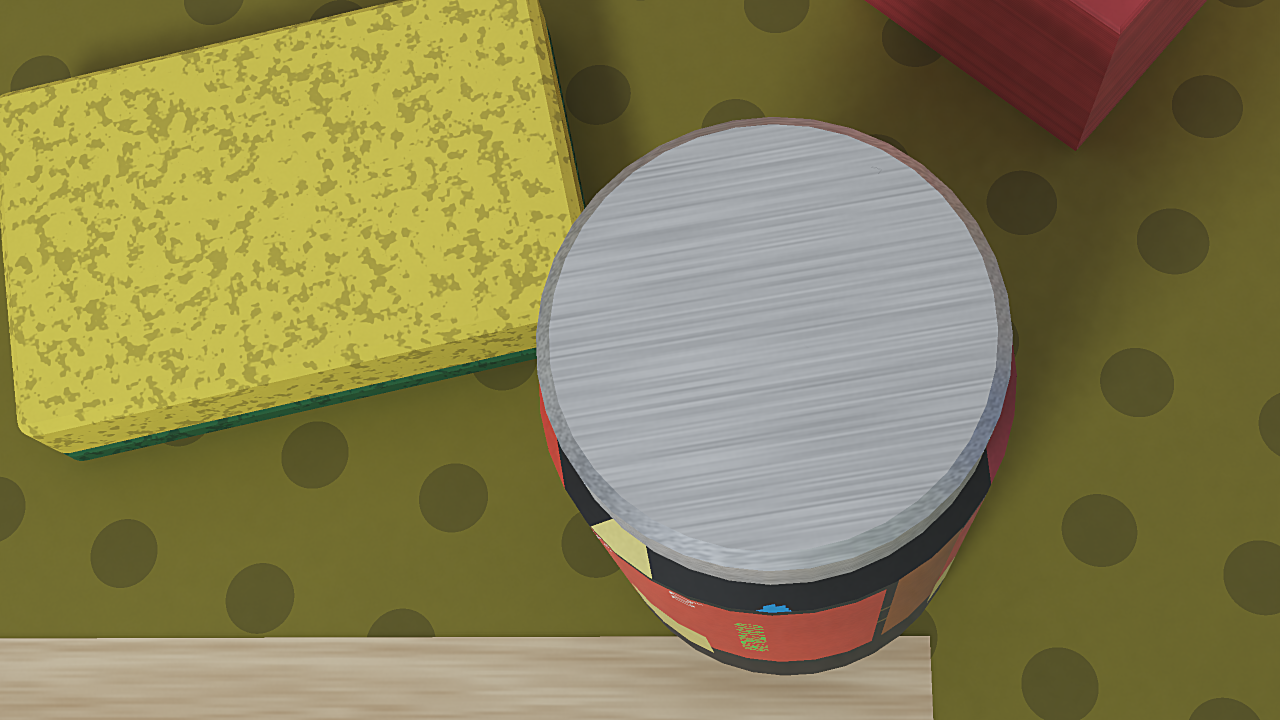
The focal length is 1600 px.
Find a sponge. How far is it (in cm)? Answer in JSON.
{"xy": [282, 221], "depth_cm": 31.1}
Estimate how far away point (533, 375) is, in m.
0.322
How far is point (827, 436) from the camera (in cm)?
19.6
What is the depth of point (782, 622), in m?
0.221
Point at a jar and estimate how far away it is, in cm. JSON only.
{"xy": [778, 386], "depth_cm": 19.8}
